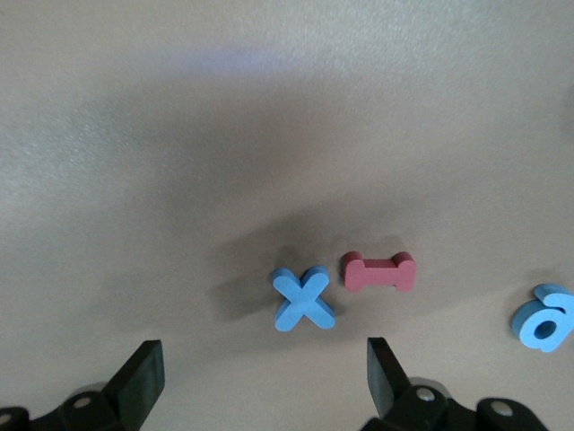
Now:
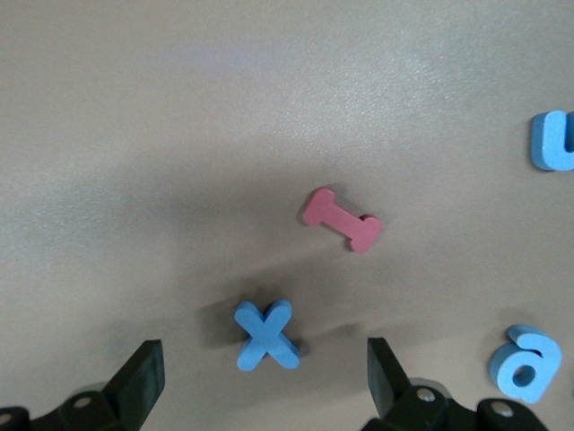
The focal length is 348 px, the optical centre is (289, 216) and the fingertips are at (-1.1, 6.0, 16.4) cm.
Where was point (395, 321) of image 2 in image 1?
[426, 282]
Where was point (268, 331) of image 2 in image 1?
[306, 296]
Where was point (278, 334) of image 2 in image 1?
[315, 298]
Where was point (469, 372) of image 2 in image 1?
[492, 326]
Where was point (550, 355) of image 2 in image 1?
[572, 312]
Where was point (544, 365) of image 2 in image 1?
[566, 321]
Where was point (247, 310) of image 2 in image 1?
[284, 277]
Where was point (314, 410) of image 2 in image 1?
[347, 362]
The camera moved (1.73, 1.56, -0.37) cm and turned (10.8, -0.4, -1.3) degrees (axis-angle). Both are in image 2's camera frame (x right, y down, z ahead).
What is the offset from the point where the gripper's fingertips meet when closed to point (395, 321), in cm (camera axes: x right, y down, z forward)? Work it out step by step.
Match in image 1: (426, 282)
Lens distortion: small
With the camera's turn undone = (426, 282) rotated by (-10.8, 0.4, 1.3) degrees = (434, 357)
Disparity in x = 434 - 395 = 39 px
Pixels from centre = 434 - 289 = 145 px
Depth = (focal length * move right - pixels from centre * move ahead) / disparity = (348 * 1.73 - 145 * (-0.37)) / 39 = (602.04 - (-53.65)) / 39 = 655.69 / 39 = 16.8 cm
Right of the camera = (x - centre x) * depth / focal length = (395 - 289) * 16.8 / 348 = 5.1 cm
Down from the camera = (y - centre y) * depth / focal length = (321 - 216) * 16.8 / 348 = 5.1 cm
From the fingertips = (right, down, depth) - fingertips = (5.1, 5.1, 16.8) - (-1.1, 6.0, 16.4) = (6.2, -0.9, 0.4) cm
Between the fingers? no
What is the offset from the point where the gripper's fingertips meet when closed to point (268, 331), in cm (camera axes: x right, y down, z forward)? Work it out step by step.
Match in image 1: (306, 296)
Lens distortion: small
With the camera's turn undone = (306, 296) rotated by (-10.8, 0.4, 1.3) degrees = (307, 370)
Disparity in x = 307 - 268 = 39 px
Pixels from centre = 307 - 289 = 18 px
Depth = (focal length * move right - pixels from centre * move ahead) / disparity = (348 * 1.73 - 18 * (-0.37)) / 39 = (602.04 - (-6.66)) / 39 = 608.7 / 39 = 15.6 cm
Right of the camera = (x - centre x) * depth / focal length = (268 - 289) * 15.6 / 348 = -0.9 cm
Down from the camera = (y - centre y) * depth / focal length = (331 - 216) * 15.6 / 348 = 5.2 cm
From the fingertips = (right, down, depth) - fingertips = (-0.9, 5.2, 15.6) - (-1.1, 6.0, 16.4) = (0.2, -0.8, -0.8) cm
Between the fingers? yes
